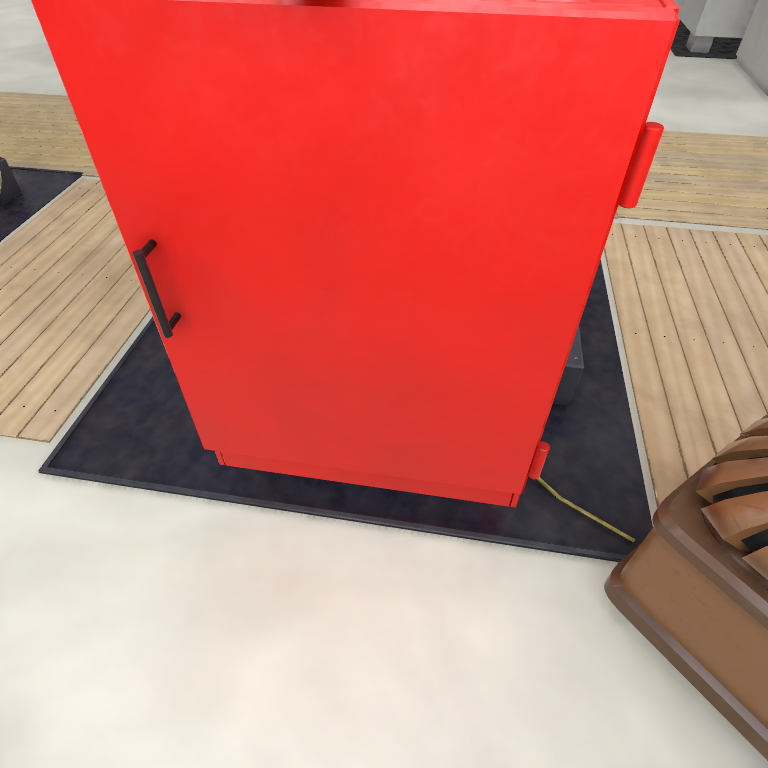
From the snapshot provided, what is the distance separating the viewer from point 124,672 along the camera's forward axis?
1.02 m

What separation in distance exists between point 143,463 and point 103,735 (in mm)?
588

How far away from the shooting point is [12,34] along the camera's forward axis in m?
4.14

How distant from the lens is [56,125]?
2.87 m

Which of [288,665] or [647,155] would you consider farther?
[288,665]

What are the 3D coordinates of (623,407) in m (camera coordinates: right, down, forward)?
(0.654, 0.064, 1.483)

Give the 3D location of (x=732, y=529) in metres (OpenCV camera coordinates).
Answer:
(0.510, 0.213, 0.795)

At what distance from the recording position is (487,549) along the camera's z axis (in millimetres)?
1195

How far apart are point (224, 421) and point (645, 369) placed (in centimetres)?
120.1

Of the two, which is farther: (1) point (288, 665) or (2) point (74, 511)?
(2) point (74, 511)

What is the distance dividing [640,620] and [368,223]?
2.860 feet

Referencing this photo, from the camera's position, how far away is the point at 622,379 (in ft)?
5.11

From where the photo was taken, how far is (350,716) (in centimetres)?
97.1

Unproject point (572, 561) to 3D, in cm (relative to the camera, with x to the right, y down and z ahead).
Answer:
(40.8, 38.4, 117.6)

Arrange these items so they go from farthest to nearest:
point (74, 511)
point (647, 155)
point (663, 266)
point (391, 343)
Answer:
point (663, 266) > point (74, 511) > point (391, 343) > point (647, 155)

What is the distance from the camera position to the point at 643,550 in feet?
3.13

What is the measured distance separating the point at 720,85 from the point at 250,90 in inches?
150.79

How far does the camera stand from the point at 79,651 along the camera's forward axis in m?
1.05

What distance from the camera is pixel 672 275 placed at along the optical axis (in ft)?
6.29

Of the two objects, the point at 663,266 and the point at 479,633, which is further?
the point at 663,266

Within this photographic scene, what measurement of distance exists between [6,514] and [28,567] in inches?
6.65

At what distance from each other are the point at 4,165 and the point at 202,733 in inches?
92.44

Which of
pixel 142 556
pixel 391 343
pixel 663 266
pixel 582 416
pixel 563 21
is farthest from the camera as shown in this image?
pixel 663 266
